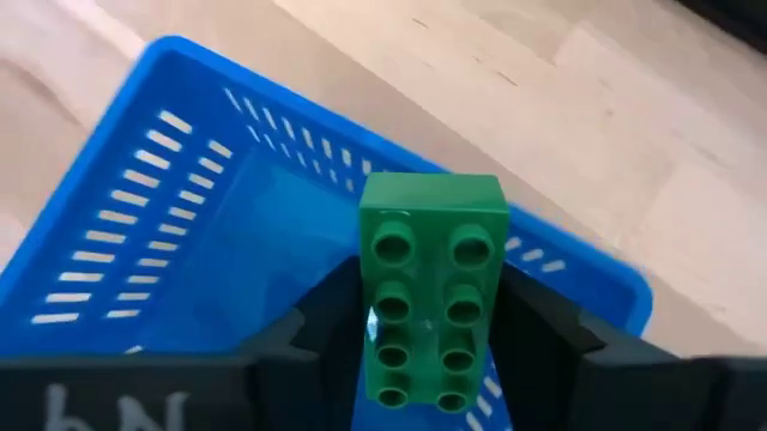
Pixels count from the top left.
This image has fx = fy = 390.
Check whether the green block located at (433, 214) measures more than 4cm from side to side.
no
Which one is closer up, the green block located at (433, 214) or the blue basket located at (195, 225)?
the green block
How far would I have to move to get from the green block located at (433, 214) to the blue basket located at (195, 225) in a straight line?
~108mm
